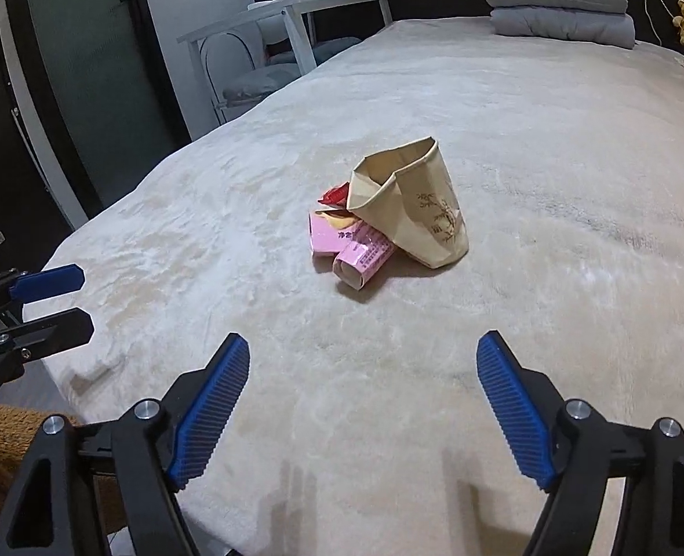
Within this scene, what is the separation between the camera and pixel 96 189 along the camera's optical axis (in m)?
1.27

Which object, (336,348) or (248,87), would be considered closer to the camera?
(336,348)

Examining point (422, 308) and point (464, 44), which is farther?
point (464, 44)

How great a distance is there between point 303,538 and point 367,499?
43mm

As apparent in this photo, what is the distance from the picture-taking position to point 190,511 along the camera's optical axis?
17.9cm

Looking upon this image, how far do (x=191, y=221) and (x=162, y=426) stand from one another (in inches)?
13.31

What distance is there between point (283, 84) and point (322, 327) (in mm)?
1309

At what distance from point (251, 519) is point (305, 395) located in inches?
3.40

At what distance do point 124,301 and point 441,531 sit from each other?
0.32m

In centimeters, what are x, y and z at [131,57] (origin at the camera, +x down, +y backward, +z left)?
(-99.4, -120.9, 100.8)

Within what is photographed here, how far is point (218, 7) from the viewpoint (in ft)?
4.97

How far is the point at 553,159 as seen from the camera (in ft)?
1.02

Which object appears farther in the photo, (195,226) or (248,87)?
(248,87)

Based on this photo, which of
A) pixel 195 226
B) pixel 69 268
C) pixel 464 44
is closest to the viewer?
pixel 69 268

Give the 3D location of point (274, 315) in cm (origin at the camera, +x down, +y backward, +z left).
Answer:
(2.8, -25.6, 4.9)

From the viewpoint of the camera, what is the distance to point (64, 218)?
1024 mm

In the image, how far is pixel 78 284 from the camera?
0.20m

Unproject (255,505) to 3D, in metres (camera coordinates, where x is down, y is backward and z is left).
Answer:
(0.132, -0.170, 0.051)

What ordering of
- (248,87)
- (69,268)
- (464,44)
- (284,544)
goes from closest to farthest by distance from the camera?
(284,544), (69,268), (464,44), (248,87)

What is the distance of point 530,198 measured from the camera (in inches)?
10.90

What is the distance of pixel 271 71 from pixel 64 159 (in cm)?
97.9

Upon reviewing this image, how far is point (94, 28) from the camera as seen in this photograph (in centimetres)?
97.2

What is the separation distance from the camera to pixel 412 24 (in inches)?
51.56
